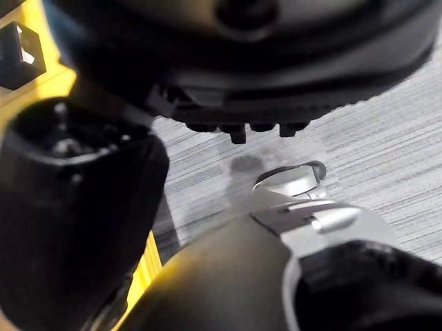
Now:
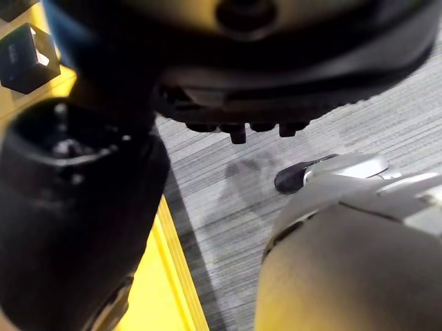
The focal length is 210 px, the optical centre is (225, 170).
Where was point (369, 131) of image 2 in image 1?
[350, 138]
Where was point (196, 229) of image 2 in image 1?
[178, 228]
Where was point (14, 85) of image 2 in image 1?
[1, 82]
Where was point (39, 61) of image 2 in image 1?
[23, 59]
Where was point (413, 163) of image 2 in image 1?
[392, 172]
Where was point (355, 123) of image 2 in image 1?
[337, 129]
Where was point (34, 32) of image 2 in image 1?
[20, 31]
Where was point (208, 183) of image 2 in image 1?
[192, 182]
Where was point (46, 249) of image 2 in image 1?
on the gripper
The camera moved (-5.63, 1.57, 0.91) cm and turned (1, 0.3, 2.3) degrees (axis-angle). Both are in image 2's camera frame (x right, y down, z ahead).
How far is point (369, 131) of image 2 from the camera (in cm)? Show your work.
In image 1: (350, 138)
Lens distortion: small
Without the rotation = (350, 138) rotated by (-1, -0.3, -2.3) degrees = (347, 137)
Shift in x = 347 - 369 = -22 px
Pixels from centre = 347 - 225 = 122 px
Depth = (focal length × move right - pixels from centre × move ahead) / shift = (210 × (-5.63) - 122 × 0.91) / (-22) = (-1182.3 - 111.02) / (-22) = -1293.32 / (-22) = 58.8 cm
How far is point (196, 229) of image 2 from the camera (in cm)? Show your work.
In image 1: (178, 228)
Lens distortion: small
Without the rotation = (178, 228) rotated by (-1, -0.3, -2.3) degrees = (179, 234)
Shift in x = 179 - 196 = -17 px
Pixels from centre = 179 - 225 = -46 px
Depth = (focal length × move right - pixels from centre × move ahead) / shift = (210 × (-5.63) - (-46) × 0.91) / (-17) = (-1182.3 - (-41.86)) / (-17) = -1140.44 / (-17) = 67.1 cm
